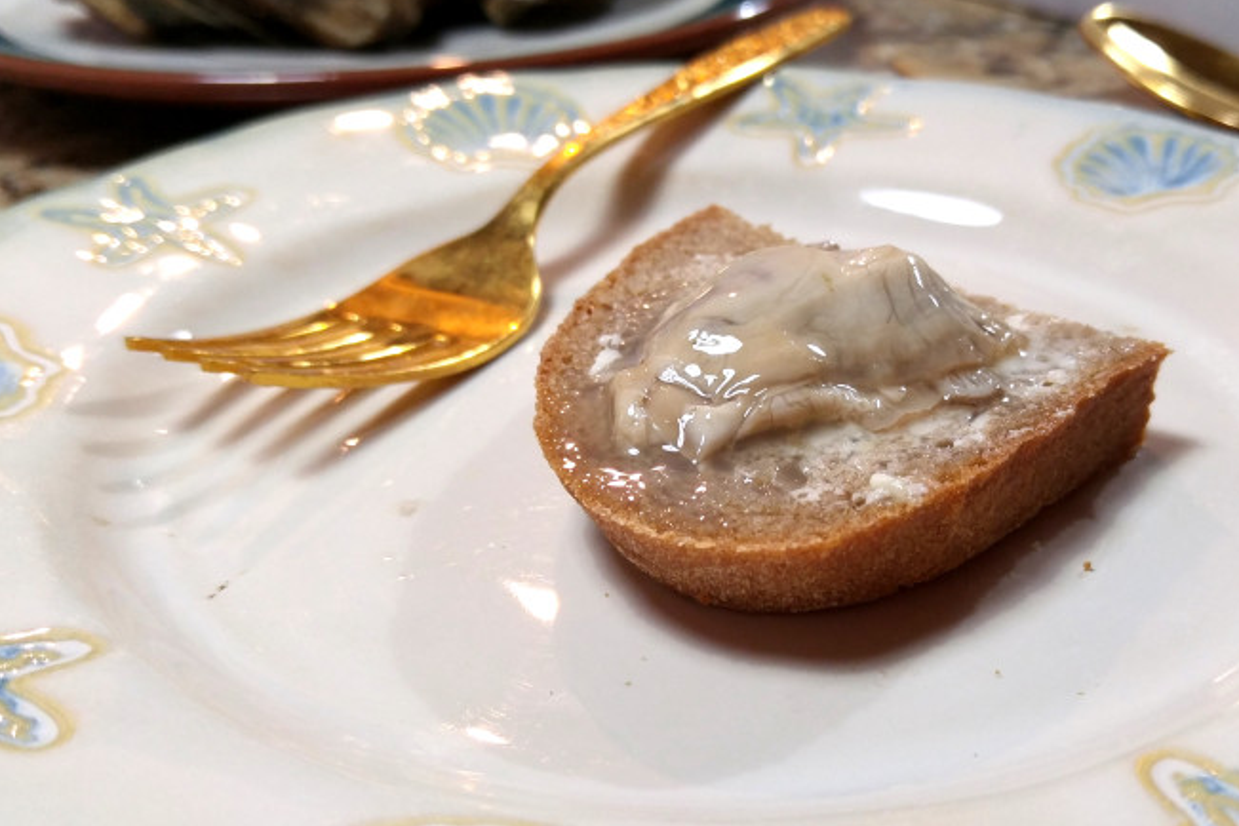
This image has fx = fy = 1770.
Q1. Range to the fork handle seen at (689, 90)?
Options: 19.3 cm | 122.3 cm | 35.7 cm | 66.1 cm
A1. 35.7 cm

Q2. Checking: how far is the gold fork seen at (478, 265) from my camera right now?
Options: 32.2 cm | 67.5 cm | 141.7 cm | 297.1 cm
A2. 32.2 cm

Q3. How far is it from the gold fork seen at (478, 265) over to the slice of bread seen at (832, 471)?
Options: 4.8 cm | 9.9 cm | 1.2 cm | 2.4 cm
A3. 9.9 cm

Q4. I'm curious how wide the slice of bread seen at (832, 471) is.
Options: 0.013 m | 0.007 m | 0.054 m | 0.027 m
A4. 0.054 m

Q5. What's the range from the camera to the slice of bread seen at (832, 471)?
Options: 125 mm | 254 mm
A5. 254 mm

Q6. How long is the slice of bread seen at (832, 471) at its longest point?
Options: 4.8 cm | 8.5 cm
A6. 8.5 cm

